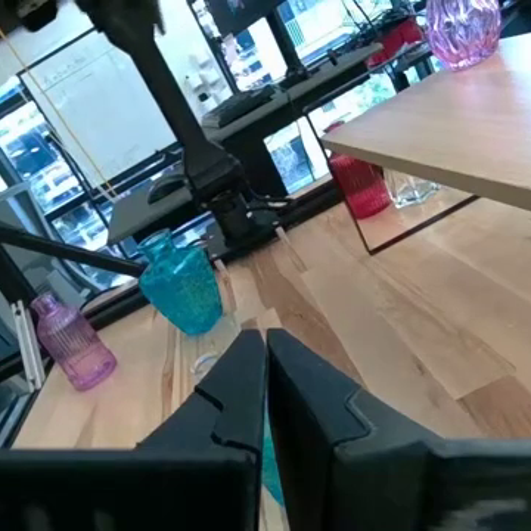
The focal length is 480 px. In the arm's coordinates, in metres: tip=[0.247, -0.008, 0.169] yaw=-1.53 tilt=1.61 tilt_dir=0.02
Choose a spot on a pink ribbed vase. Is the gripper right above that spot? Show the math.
Pink ribbed vase: at (463, 28)
Where the gripper would land: below the picture
Offset right in the picture: about 0.235 m
Offset up in the picture: about 0.358 m
Picture right, in the arm's axes = (cos(yaw), sin(yaw)) = (cos(-1.53), sin(-1.53)) = (0.041, -0.999)
Picture up, in the arm's axes = (-sin(yaw), cos(yaw)) = (0.999, 0.041)
Move = offset right * picture right + offset up * picture up = 0.235 * (0.041, -0.999) + 0.358 * (0.999, 0.041) = (0.367, -0.220) m
New position = tip + move = (0.247, -0.008) + (0.367, -0.220) = (0.614, -0.228) m
Length of the move = sqrt(0.367^2 + (-0.220)^2) = 0.428 m
Lined up (within 0.02 m)? 0.428 >= 0.02, so no
